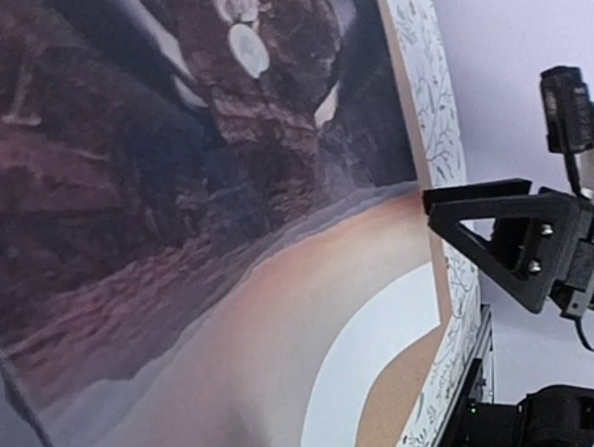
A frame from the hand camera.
At what distance from the camera does the point at (436, 401) appear?
Answer: 37.3 cm
How far from the camera would you say the point at (103, 343) is?
Answer: 11.4 cm
Looking at this photo, what's the depth of the point at (431, 244)?
Answer: 36.0 cm
For this image, is the point at (92, 116) less than 6 cm away from the camera? (Y/N)
Answer: N
